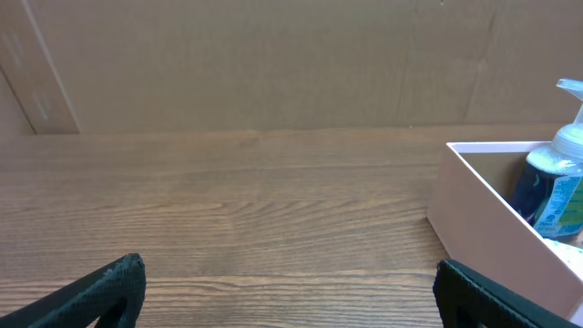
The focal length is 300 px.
Forward distance along the tool axis, fingertips to the bottle?
0.178 metres

Whether the bottle is to the gripper's right. Yes or no?
yes

